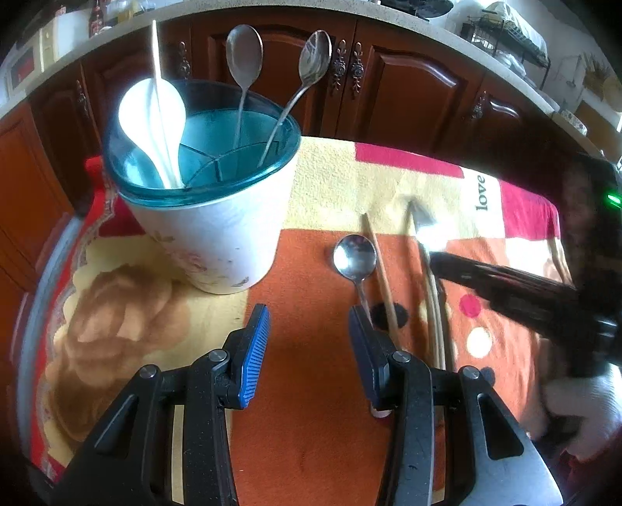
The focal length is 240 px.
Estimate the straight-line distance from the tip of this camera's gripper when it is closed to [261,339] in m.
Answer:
0.036

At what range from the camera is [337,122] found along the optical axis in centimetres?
59.5

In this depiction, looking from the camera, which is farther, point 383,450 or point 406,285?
point 406,285

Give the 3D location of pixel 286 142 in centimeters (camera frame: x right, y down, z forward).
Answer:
(-1.2, -6.4, 12.6)

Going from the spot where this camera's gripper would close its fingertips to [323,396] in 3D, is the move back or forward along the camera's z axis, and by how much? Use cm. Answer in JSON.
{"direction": "forward", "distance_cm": 2.2}

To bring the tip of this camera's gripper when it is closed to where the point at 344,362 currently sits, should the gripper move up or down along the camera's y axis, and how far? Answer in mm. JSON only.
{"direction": "down", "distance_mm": 47}

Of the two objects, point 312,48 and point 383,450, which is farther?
point 383,450

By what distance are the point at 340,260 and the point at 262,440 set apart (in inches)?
6.42

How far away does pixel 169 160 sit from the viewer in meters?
0.134

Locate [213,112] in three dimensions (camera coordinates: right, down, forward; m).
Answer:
(-0.072, -0.110, 0.152)

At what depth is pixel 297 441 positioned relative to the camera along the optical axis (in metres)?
0.131

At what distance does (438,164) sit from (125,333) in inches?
15.44

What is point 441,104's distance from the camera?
0.518 metres

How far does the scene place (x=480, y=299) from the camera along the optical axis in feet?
0.701

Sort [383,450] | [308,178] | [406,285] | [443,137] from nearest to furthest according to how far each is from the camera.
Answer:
[383,450]
[406,285]
[308,178]
[443,137]

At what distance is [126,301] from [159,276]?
0.138ft

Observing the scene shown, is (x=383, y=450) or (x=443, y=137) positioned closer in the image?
(x=383, y=450)

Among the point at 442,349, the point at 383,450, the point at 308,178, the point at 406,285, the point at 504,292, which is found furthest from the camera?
the point at 308,178

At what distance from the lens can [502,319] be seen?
0.655ft

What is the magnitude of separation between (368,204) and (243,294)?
0.534 ft

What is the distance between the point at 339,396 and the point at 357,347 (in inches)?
3.55

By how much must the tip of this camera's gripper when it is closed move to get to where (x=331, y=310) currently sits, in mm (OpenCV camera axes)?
(21, 11, 64)

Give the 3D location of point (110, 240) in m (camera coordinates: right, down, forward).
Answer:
(-0.224, -0.017, 0.206)

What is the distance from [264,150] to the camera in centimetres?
14.4

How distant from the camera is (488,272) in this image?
111 mm

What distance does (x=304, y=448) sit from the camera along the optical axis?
12.7 centimetres

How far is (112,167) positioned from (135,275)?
0.134 m
